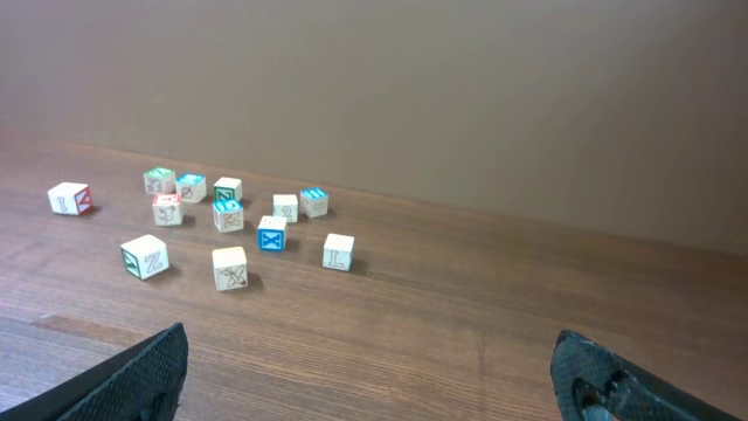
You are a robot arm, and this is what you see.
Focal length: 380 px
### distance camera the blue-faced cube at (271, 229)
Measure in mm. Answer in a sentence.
In this image, the depth of the blue-faced cube at (271, 229) is roughly 442 mm.

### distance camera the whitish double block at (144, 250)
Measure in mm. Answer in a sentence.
In this image, the depth of the whitish double block at (144, 250) is roughly 372 mm.

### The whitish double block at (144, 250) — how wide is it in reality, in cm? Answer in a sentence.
To fit around the whitish double block at (144, 250), the fingers should spread 4.4 cm.

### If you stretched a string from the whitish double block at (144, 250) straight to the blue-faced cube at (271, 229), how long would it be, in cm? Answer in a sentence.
A straight line from the whitish double block at (144, 250) to the blue-faced cube at (271, 229) would be 13.0 cm long.

